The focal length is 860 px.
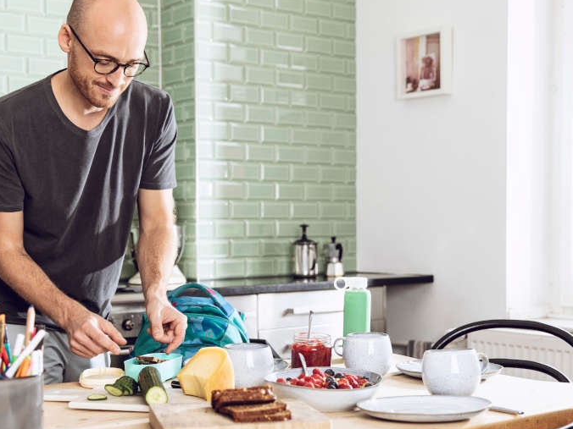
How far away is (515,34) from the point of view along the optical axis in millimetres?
3734

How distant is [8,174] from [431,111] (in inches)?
91.5

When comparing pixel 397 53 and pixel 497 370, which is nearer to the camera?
pixel 497 370

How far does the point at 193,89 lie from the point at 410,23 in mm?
1108

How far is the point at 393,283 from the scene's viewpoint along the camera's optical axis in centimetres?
397

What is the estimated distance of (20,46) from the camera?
3539 mm

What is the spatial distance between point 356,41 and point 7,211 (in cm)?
263

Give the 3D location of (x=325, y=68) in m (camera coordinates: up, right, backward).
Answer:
(0.73, 0.20, -4.33)

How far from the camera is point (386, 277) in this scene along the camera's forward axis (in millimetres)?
3979

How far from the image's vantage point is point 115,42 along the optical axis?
2083mm

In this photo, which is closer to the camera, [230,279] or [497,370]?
[497,370]

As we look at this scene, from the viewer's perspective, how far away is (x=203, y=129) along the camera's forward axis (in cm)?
386

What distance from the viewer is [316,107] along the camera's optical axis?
4296 mm

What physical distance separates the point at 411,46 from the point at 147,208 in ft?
6.71

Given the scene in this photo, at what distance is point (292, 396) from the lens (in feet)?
5.34

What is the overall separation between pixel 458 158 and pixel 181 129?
1.26 meters

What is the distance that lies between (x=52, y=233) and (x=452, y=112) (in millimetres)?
2205

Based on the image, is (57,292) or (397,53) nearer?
(57,292)

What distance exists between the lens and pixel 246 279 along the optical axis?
3893 millimetres

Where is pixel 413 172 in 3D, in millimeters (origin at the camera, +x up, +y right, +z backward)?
(202, 604, -4144)

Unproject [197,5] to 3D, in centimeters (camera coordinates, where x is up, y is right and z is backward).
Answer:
(93, -40, -381)
